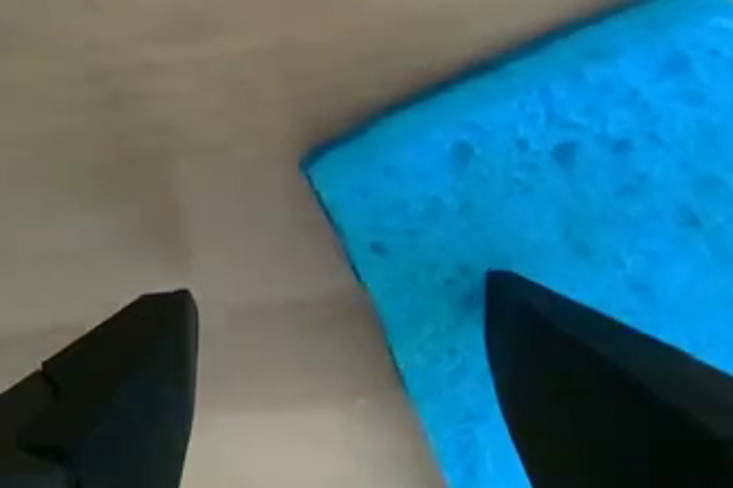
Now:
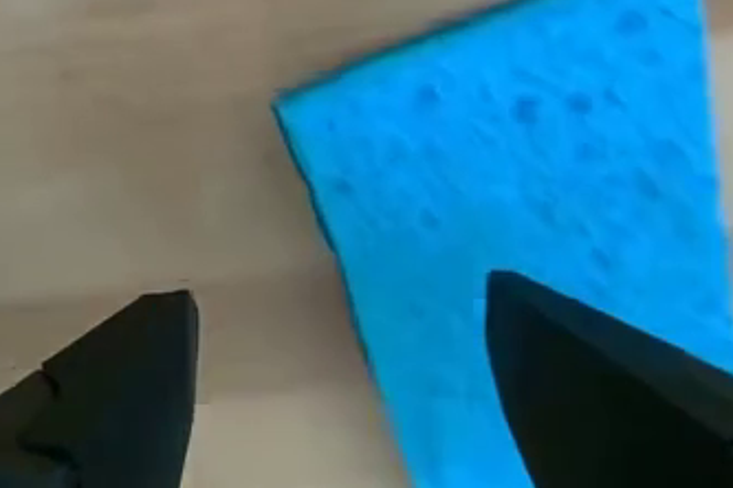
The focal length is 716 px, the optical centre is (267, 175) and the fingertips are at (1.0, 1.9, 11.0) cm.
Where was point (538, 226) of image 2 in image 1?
[575, 263]
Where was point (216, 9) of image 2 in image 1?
[272, 38]
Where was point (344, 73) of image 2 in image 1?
[372, 128]
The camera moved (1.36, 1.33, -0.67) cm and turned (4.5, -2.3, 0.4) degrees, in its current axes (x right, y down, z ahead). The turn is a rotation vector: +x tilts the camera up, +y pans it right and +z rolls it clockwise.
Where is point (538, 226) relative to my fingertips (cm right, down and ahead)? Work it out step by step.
Match in image 1: (575, 263)
Lens distortion: small
With the camera's turn undone = (575, 263) rotated by (-4.5, 2.3, -0.4) degrees = (615, 321)
Shift in y = 321 − 226 = 95 px
Pixels from centre = 321 − 175 = 146 px
Depth = (focal length × move down − pixels from centre × move ahead) / shift = (716 × 1.33 − 146 × (-0.67)) / 95 = (952.28 − (-97.82)) / 95 = 1050.1 / 95 = 11.1 cm
Right of the camera = (x − centre x) × depth / focal length = (538 − 267) × 11.1 / 716 = 4.2 cm
Down from the camera = (y − centre y) × depth / focal length = (226 − 175) × 11.1 / 716 = 0.8 cm
From the fingertips = (right, down, depth) − fingertips = (4.2, 0.8, 11.1) − (1.0, 1.9, 11.0) = (3.2, -1.1, 0.1) cm
Would the fingertips close on that exact spot? maybe
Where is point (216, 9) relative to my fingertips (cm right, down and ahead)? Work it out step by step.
Match in image 1: (272, 38)
Lens distortion: small
With the camera's turn undone = (272, 38) rotated by (-4.5, 2.3, -0.4) degrees = (300, 95)
Shift in y = 95 − 9 = 86 px
Pixels from centre = 95 − 175 = -80 px
Depth = (focal length × move down − pixels from centre × move ahead) / shift = (716 × 1.33 − (-80) × (-0.67)) / 86 = (952.28 − 53.6) / 86 = 898.68 / 86 = 10.4 cm
Right of the camera = (x − centre x) × depth / focal length = (216 − 267) × 10.4 / 716 = -0.7 cm
Down from the camera = (y − centre y) × depth / focal length = (9 − 175) × 10.4 / 716 = -2.4 cm
From the fingertips = (right, down, depth) − fingertips = (-0.7, -2.4, 10.4) − (1.0, 1.9, 11.0) = (-1.7, -4.3, -0.6) cm
Would the fingertips close on that exact spot? no
